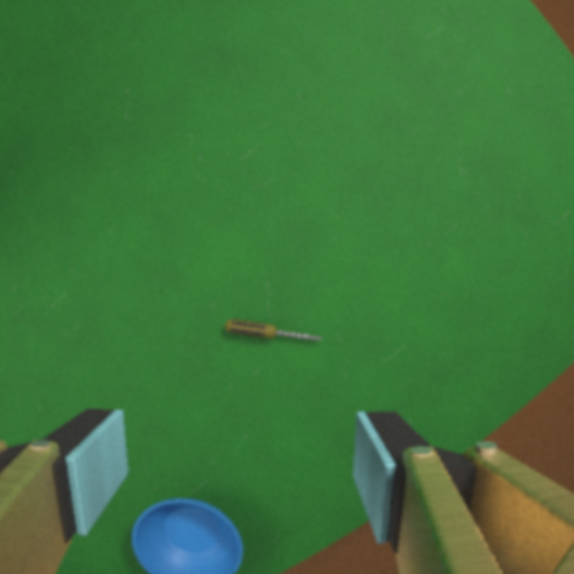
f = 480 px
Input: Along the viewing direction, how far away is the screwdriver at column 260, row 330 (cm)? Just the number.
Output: 40.9
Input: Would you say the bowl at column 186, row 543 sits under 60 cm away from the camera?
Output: Yes.
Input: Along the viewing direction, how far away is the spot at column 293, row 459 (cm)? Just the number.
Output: 42.8
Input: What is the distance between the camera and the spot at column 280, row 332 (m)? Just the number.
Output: 0.414
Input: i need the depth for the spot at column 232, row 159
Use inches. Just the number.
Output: 16.3
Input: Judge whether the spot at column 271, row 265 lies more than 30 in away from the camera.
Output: No.
